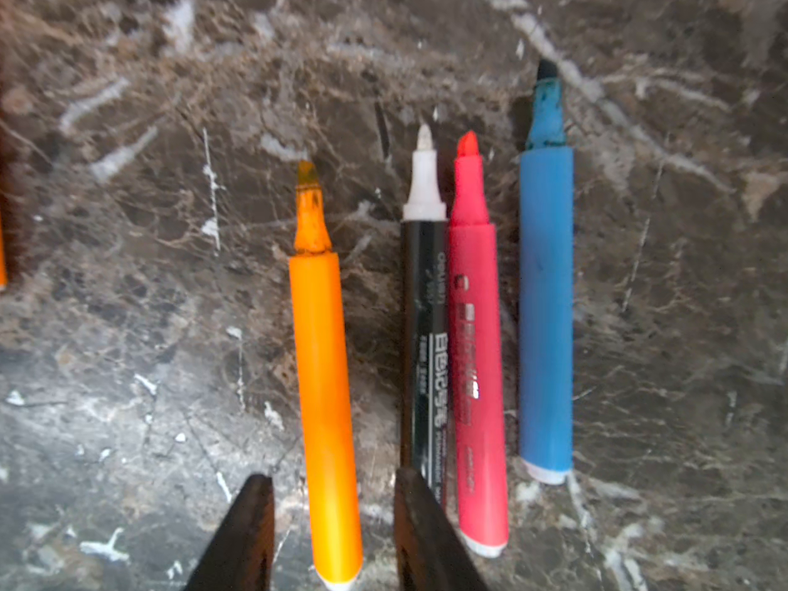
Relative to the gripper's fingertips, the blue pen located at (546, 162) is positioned 63 mm to the right, 55 mm up and 63 mm forward.
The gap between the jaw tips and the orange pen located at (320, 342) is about 38 mm.
